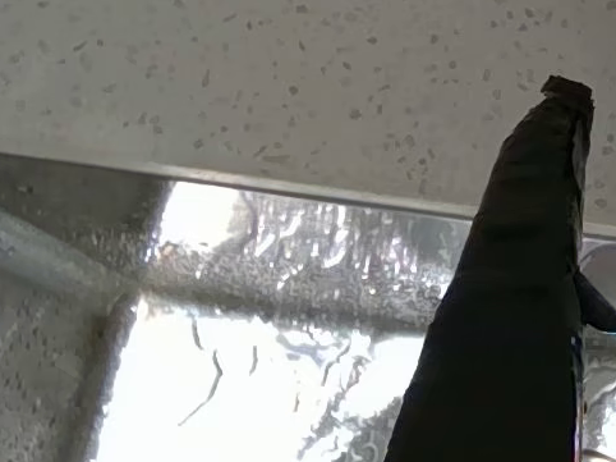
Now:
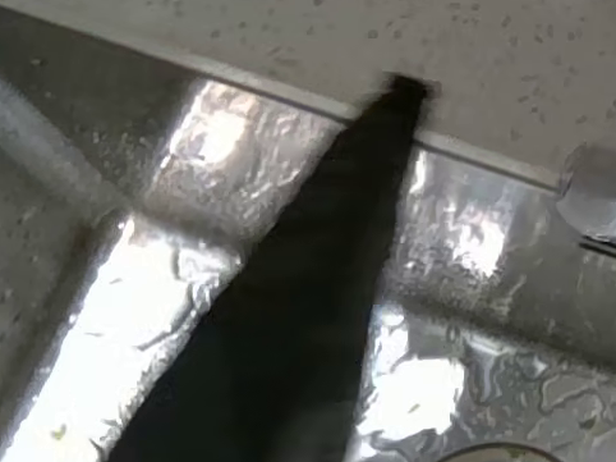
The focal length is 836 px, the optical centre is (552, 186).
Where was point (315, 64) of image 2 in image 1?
[304, 154]
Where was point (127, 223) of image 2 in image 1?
[139, 304]
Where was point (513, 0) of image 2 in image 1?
[488, 50]
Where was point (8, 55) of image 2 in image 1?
out of view
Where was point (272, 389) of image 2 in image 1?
on the gripper
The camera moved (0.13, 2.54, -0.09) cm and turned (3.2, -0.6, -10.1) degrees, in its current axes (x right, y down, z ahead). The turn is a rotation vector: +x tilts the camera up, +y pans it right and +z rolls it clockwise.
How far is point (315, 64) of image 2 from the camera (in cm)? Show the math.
Same point in image 1: (304, 154)
Lens distortion: small
Without the rotation = (304, 154) rotated by (-3.2, 0.6, 10.1) degrees = (319, 158)
Shift in y = 158 - 64 = 94 px
Pixels from centre = 158 - 186 = -28 px
Depth = (focal length × move down - pixels from centre × move ahead) / shift = (836 × 2.54 - (-28) × (-0.09)) / 94 = (2123.44 - 2.52) / 94 = 2120.92 / 94 = 22.6 cm
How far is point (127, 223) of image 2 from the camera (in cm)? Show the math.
Same point in image 1: (139, 304)
Lens distortion: small
Without the rotation = (139, 304) rotated by (-3.2, 0.6, 10.1) degrees = (129, 277)
Shift in y = 277 - 223 = 54 px
Pixels from centre = 277 - 186 = 91 px
Depth = (focal length × move down - pixels from centre × move ahead) / shift = (836 × 2.54 - 91 × (-0.09)) / 54 = (2123.44 - (-8.19)) / 54 = 2131.63 / 54 = 39.5 cm
